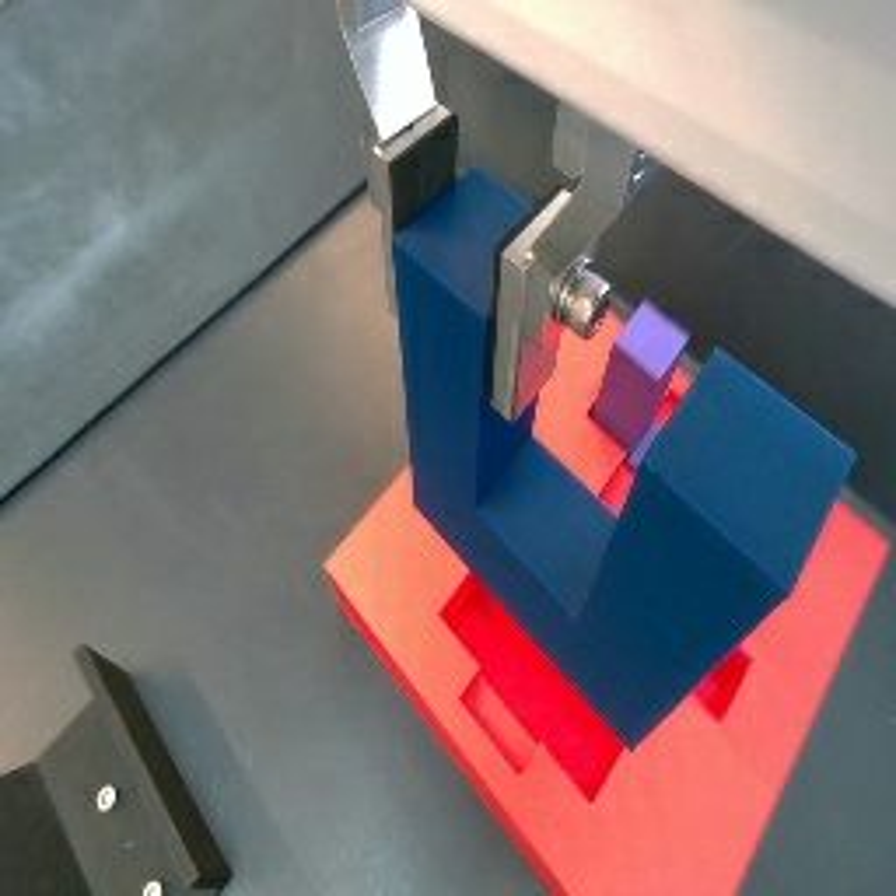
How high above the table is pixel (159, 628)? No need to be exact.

0cm

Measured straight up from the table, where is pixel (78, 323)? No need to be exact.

4cm

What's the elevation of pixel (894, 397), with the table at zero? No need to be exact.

6cm

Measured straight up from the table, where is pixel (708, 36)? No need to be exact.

31cm

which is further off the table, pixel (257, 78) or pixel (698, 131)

pixel (698, 131)

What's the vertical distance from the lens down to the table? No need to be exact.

35cm

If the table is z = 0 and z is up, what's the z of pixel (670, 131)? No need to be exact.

30cm

